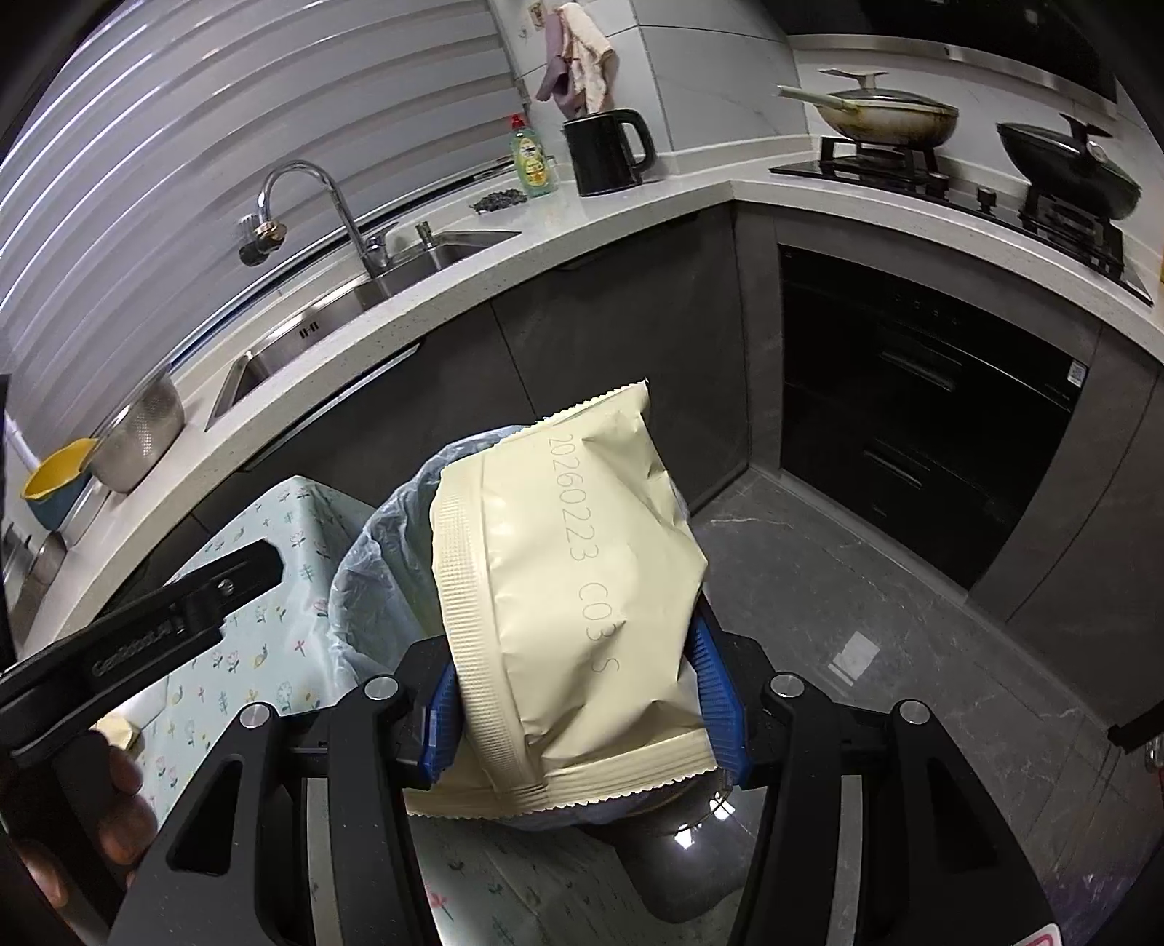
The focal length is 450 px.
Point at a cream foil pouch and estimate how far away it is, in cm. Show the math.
Position in the image: (567, 559)
Edges: (441, 605), (696, 594)
Apparent size = √((696 - 441)² + (605 - 594)²) = 255 px
Real size ≈ 5.6 cm
Distance from the camera = focal length × real size / apparent size = 450 × 5.6 / 255 = 9.9 cm
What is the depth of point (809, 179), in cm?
58.1
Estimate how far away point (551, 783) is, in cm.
8.5
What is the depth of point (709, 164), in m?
0.73
